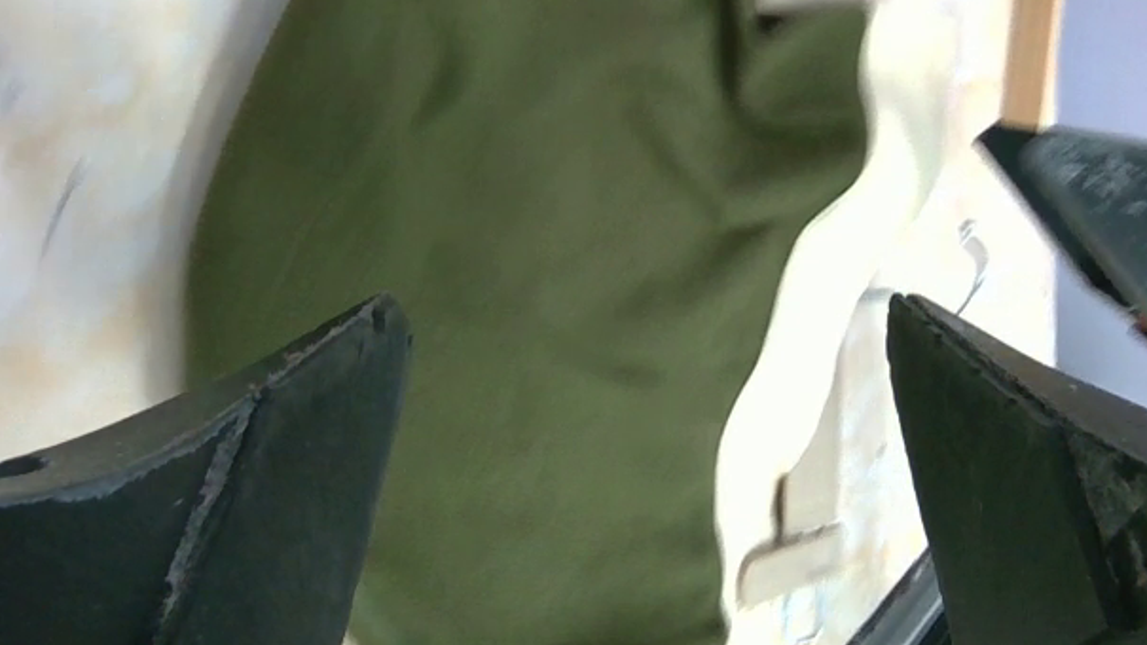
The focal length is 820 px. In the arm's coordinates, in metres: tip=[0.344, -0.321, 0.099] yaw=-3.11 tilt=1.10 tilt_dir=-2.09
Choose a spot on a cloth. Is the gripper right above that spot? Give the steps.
Cloth: pixel (546, 145)
Spot straight below the gripper: (420, 286)
Error right in the picture ≈ 0.041 m
Error up in the picture ≈ 0.038 m
Picture right, in the arm's axes = (cos(yaw), sin(yaw)) = (cos(-3.11), sin(-3.11)) = (-1.000, -0.032)
Picture up, in the arm's axes = (-sin(yaw), cos(yaw)) = (0.032, -1.000)
Move = error right × picture right + error up × picture up = 0.041 × (-1.000, -0.032) + 0.038 × (0.032, -1.000) = (-0.040, -0.039) m
New position = tip + move = (0.344, -0.321) + (-0.040, -0.039) = (0.304, -0.360) m
Length of the move = √((-0.040)² + (-0.039)²) = 0.056 m
Lined up (within 0.02 m)? 0.056 ≥ 0.02, so no
